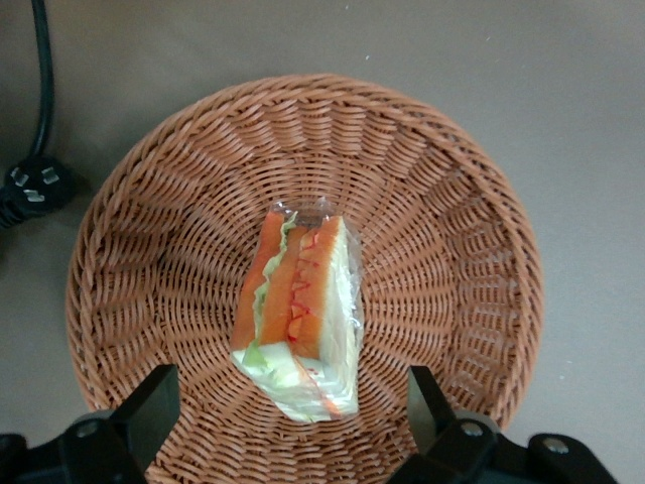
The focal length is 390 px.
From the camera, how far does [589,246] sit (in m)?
0.30

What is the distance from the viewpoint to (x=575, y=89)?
28.6 cm

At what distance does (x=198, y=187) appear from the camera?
26.4 cm

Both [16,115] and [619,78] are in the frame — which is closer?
[16,115]

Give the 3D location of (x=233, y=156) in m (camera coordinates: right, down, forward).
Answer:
(-0.061, -0.060, 0.257)

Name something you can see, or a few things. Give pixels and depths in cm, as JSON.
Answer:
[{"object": "sandwich", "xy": [301, 312], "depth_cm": 17.4}, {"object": "plug", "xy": [30, 186], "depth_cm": 24.5}, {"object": "basket", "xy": [455, 253], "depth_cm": 27.8}]

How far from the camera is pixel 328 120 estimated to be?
0.791 ft

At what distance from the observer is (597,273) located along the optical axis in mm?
306

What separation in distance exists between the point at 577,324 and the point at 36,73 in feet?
1.43

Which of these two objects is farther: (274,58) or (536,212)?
(536,212)

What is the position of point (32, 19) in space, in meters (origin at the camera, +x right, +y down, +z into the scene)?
(-0.192, -0.149, 0.257)

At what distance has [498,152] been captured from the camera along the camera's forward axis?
0.29 metres

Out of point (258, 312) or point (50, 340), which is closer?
point (258, 312)

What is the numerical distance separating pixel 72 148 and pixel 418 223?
0.25m

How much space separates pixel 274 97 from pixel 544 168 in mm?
209

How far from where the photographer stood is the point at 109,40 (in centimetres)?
26.2

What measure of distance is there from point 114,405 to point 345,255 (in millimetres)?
173

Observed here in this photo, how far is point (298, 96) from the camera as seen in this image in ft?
0.73
